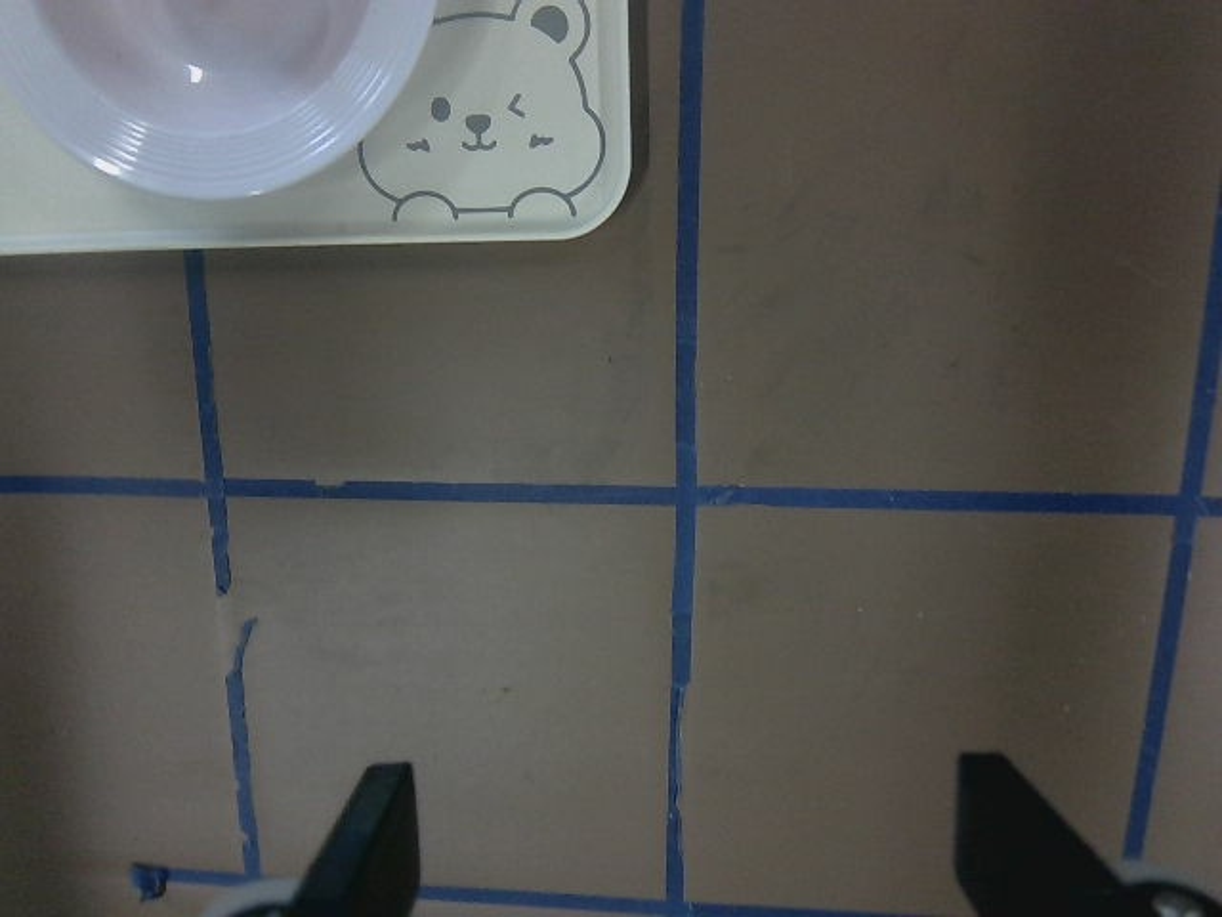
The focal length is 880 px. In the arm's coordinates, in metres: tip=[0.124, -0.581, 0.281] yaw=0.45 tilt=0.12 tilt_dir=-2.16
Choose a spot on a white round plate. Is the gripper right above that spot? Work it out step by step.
White round plate: pixel (210, 100)
Where the gripper would land: (701, 487)
Gap right in the picture ≈ -0.230 m
Gap up in the picture ≈ 0.189 m
Picture right, in the arm's axes = (cos(yaw), sin(yaw)) = (cos(0.45), sin(0.45)) = (0.900, 0.435)
Picture up, in the arm's axes = (-sin(yaw), cos(yaw)) = (-0.435, 0.900)
Move = gap right * picture right + gap up * picture up = -0.230 * (0.900, 0.435) + 0.189 * (-0.435, 0.900) = (-0.289, 0.070) m
Target = tip + move = (0.124, -0.581) + (-0.289, 0.070) = (-0.165, -0.511) m
Distance to move = sqrt((-0.289)^2 + 0.070^2) = 0.297 m
Lined up (within 0.02 m)? 0.297 >= 0.02, so no
